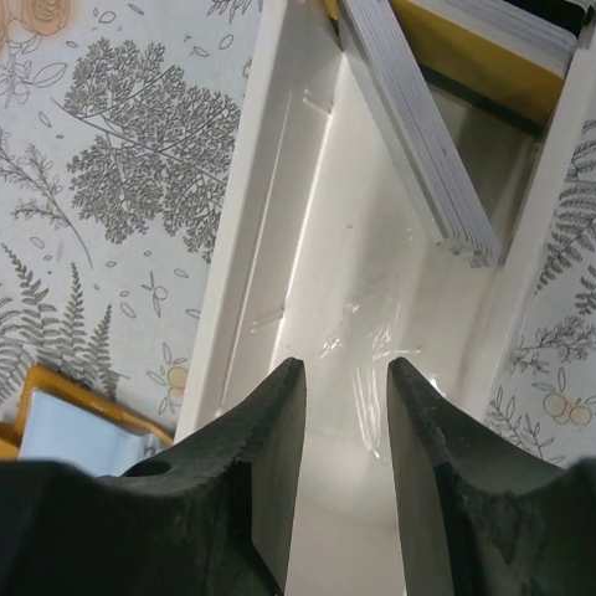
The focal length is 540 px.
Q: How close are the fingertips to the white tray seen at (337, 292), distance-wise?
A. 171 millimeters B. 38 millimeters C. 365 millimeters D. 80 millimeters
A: D. 80 millimeters
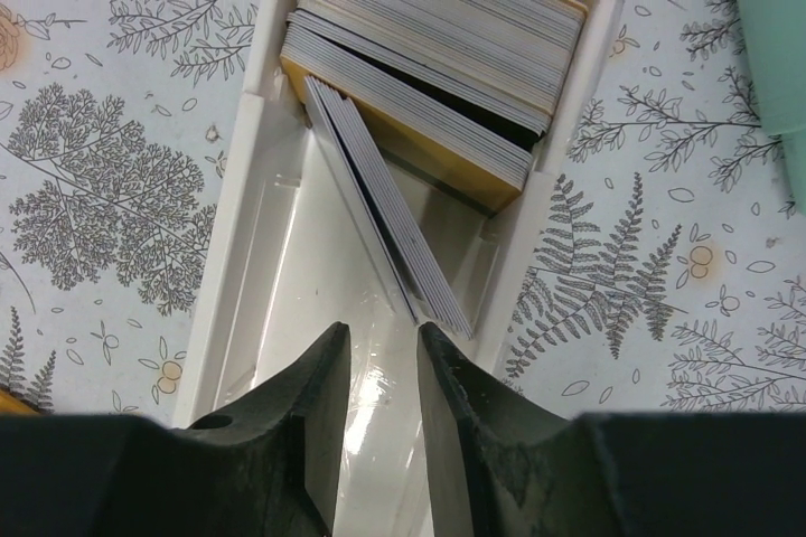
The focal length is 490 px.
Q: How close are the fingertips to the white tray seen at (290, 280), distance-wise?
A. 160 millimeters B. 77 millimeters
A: B. 77 millimeters
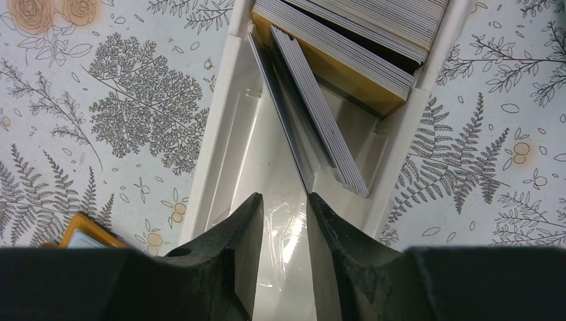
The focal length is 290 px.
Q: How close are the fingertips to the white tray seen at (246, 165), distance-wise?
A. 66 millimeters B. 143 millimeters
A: A. 66 millimeters
